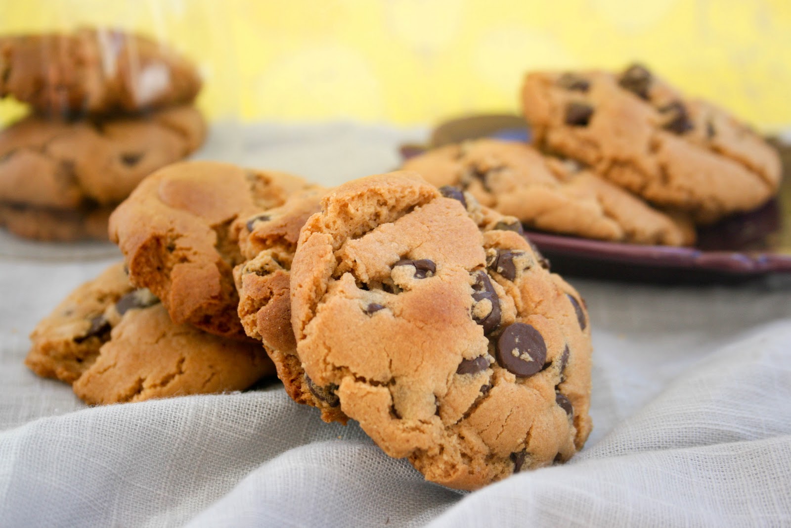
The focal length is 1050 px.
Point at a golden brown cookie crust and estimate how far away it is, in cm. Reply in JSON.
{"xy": [440, 331], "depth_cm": 22.3}
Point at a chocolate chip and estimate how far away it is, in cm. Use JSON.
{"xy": [494, 301], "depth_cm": 23.4}
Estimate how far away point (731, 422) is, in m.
0.253
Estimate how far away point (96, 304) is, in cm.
28.3
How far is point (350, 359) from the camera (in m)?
0.219
